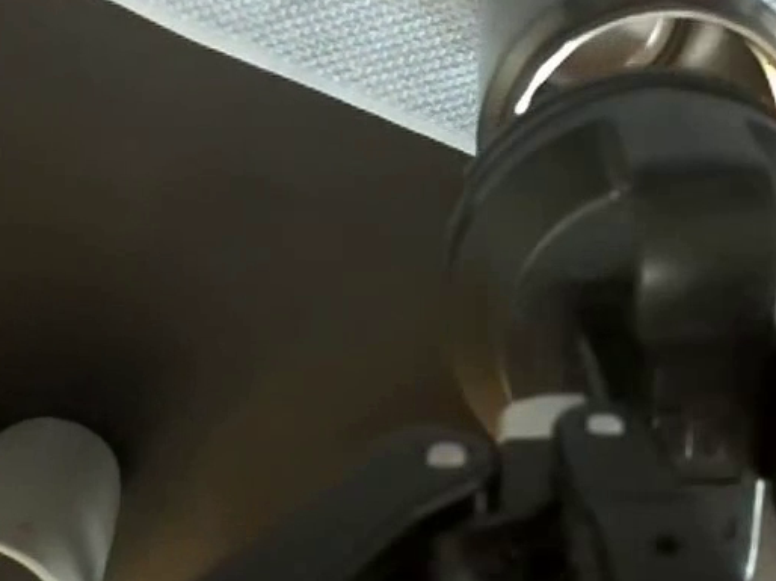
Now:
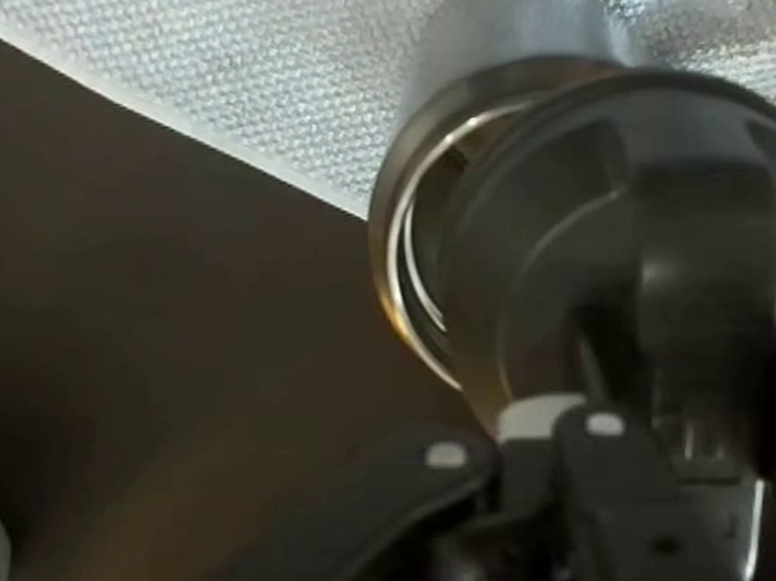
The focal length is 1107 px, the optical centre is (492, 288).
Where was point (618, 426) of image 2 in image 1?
on the gripper
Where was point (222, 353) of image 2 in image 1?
[308, 276]
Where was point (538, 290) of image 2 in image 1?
moved
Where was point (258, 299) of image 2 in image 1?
[340, 222]
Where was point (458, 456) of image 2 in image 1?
on the gripper
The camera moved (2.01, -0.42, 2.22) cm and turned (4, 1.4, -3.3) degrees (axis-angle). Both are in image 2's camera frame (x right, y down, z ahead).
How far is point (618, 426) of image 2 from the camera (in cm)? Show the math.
Same point in image 1: it moves with the camera, so can't triangulate
Depth by eye ≈ 12.8 cm
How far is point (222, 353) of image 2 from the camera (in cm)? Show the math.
Same point in image 1: (308, 276)
Lens distortion: small
Without the rotation = (308, 276) rotated by (-4, -1.4, 3.3) degrees = (279, 342)
Parallax in x = 279 - 222 = 57 px
Pixels from centre = 279 - 492 = -213 px
Depth = (focal length * move right - pixels from centre * move ahead) / parallax = (1107 * 2.01 - (-213) * 2.22) / 57 = (2225.07 - (-472.86)) / 57 = 2697.93 / 57 = 47.3 cm
